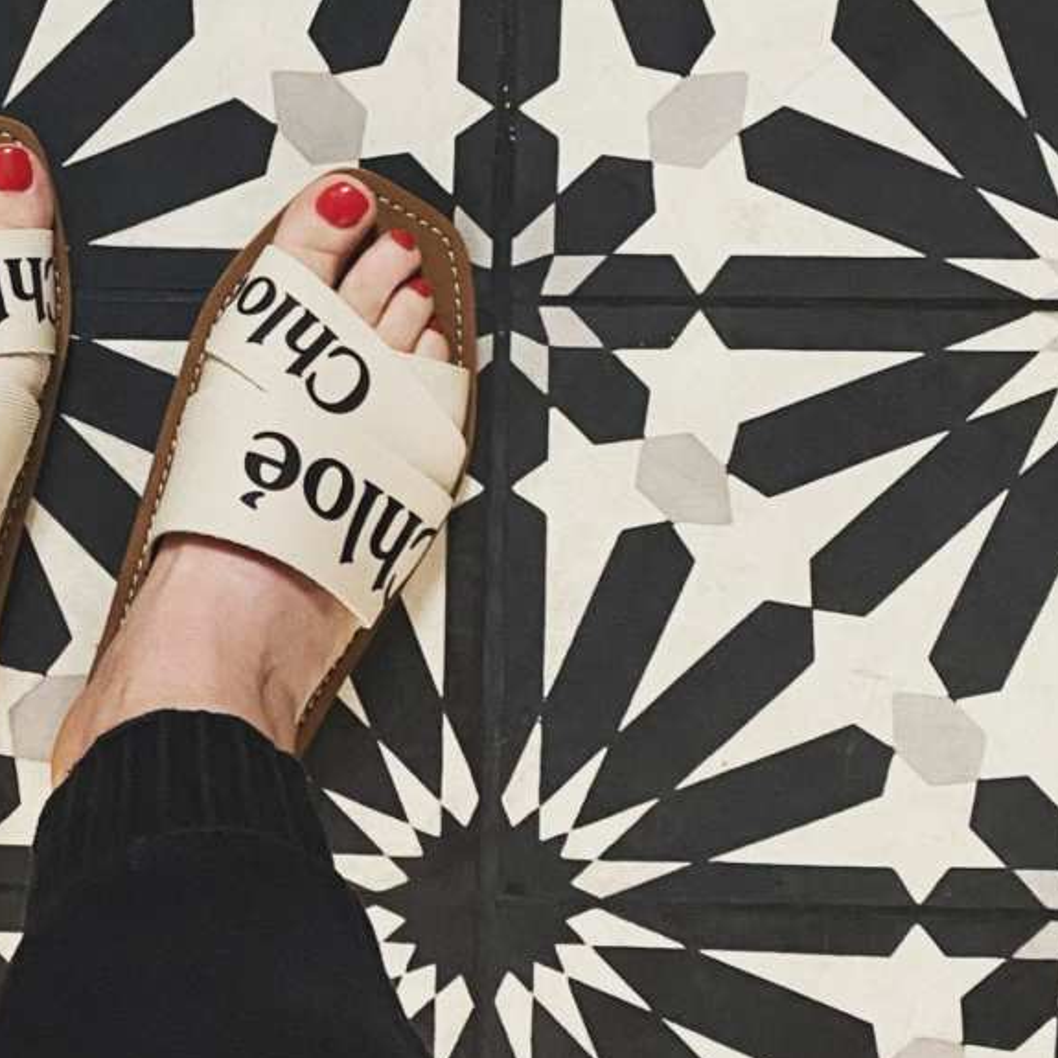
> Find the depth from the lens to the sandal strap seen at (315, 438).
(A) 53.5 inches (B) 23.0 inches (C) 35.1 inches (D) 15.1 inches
C
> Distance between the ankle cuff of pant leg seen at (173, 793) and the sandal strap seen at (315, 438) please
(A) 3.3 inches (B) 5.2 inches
B
